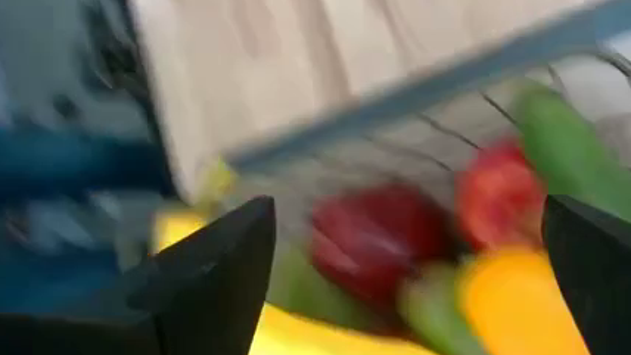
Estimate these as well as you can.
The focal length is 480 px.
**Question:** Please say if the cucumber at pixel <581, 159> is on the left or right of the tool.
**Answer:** right

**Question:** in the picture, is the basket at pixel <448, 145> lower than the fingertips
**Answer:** no

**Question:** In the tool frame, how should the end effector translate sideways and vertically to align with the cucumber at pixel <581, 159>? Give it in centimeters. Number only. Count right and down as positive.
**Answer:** (7.9, 2.3)

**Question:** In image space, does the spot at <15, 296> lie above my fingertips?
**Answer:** no

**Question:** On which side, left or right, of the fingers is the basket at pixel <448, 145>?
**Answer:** right

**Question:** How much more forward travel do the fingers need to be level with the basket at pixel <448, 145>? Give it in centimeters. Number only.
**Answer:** 20.4

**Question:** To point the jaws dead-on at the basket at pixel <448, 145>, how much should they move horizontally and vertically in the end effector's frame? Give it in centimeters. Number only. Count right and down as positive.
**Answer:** (4.8, 6.6)

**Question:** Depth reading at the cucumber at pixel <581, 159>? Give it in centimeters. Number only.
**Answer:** 19.3

